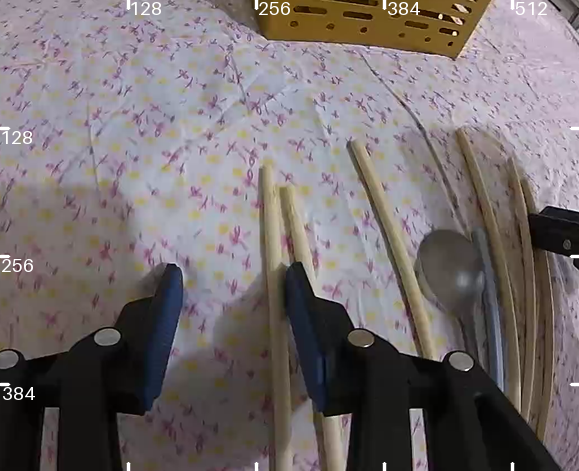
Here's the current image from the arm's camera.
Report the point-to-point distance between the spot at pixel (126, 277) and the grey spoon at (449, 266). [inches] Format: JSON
{"estimate_in": 5.4}
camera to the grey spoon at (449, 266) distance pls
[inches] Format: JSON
{"estimate_in": 5.8}
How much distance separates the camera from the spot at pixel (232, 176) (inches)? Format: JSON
{"estimate_in": 5.5}
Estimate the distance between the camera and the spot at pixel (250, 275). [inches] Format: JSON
{"estimate_in": 5.1}
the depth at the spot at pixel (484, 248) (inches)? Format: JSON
{"estimate_in": 6.2}
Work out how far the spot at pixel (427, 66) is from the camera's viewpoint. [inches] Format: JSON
{"estimate_in": 7.9}
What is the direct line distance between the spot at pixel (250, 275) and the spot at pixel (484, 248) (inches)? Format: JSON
{"estimate_in": 4.7}
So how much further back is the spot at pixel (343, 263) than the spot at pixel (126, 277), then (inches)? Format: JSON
{"estimate_in": 0.9}
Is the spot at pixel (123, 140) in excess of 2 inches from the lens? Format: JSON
{"estimate": true}
